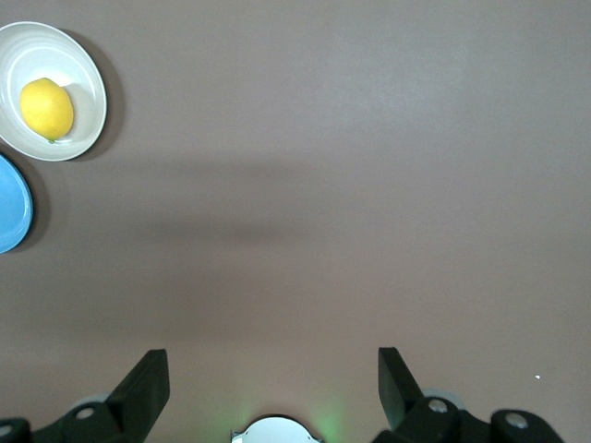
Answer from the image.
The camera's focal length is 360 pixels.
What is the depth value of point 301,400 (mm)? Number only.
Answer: 665
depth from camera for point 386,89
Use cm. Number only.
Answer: 53.2
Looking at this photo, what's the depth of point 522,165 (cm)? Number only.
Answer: 54.7
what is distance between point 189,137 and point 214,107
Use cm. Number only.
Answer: 6.1
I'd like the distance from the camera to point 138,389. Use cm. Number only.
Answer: 12.1
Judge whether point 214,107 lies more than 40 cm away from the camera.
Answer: Yep
